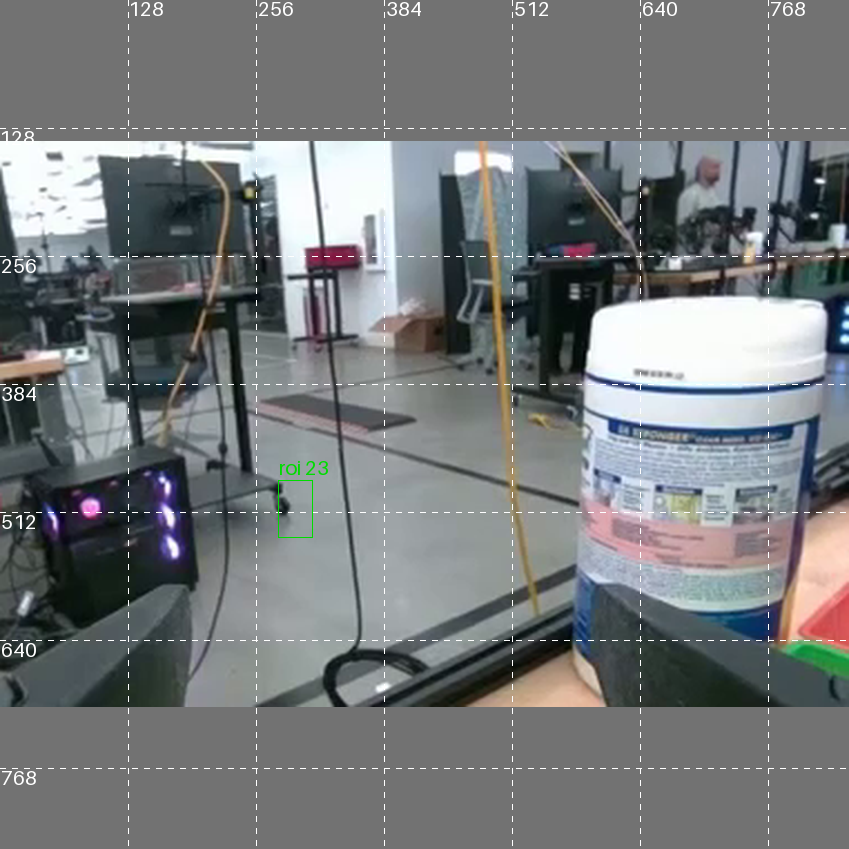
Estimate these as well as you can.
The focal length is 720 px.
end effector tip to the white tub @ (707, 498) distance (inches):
10.3
